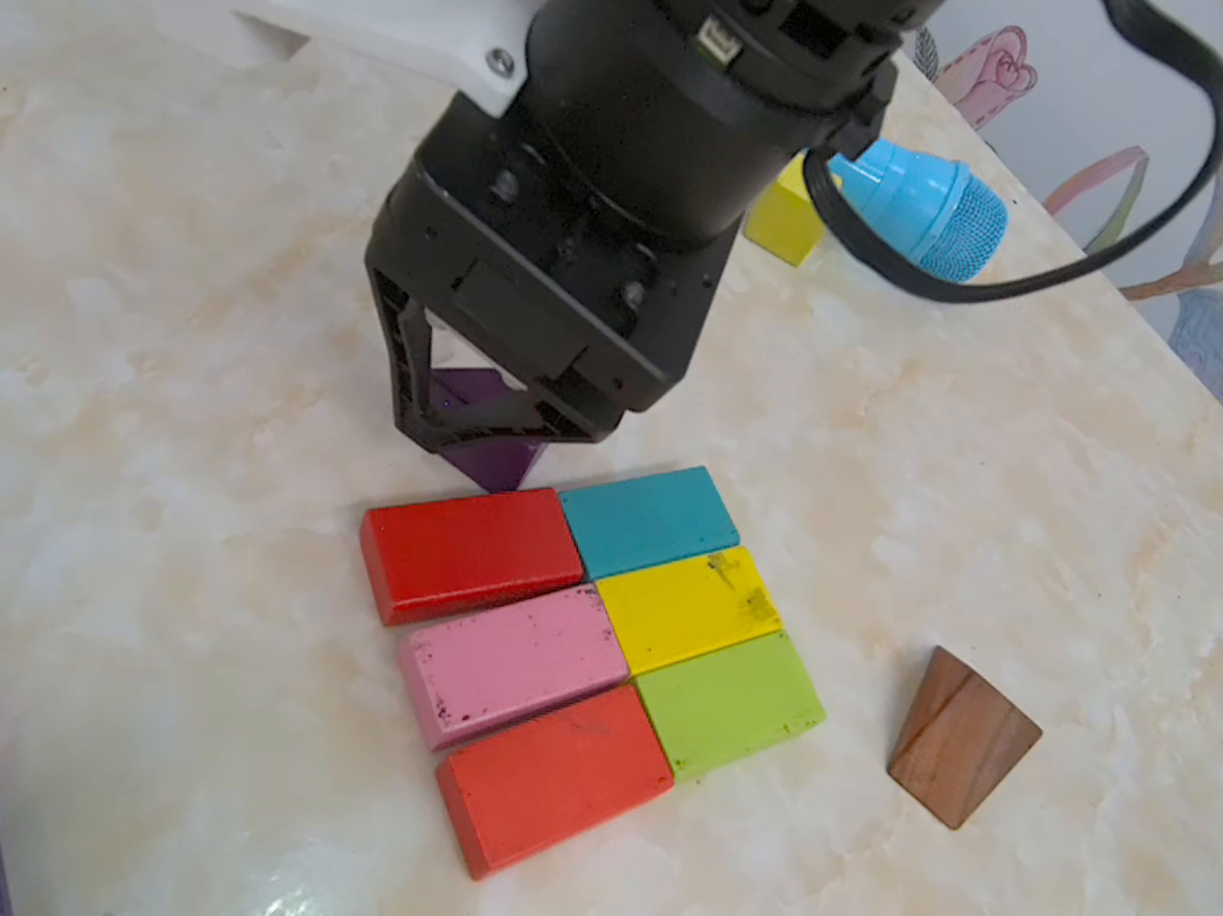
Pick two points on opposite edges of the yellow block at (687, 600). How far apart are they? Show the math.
Actual size ≈ 2.8 cm
Edges: (676, 562), (704, 653)
Size in pixels = √((704 − 676)² + (653 − 562)²) = 95 px
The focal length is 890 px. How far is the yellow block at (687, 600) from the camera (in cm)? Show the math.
Depth = focal length × actual size ÷ size in pixels = 890 × 2.8 ÷ 95 = 26.2 cm
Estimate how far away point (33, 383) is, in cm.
24.7
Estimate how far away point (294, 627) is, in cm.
24.3
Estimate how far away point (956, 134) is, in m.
0.526
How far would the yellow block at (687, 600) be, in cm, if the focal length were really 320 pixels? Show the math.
Depth = focal length × actual size ÷ size in pixels = 320 × 2.8 ÷ 95 = 9.4 cm
